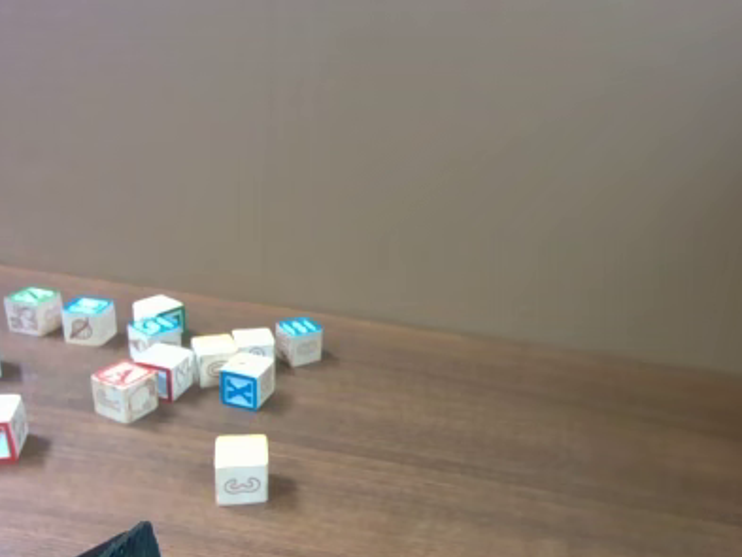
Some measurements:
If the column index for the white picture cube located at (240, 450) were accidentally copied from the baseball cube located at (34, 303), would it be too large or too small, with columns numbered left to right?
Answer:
Too small.
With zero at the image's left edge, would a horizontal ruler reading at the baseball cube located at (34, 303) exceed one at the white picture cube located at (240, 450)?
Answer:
No.
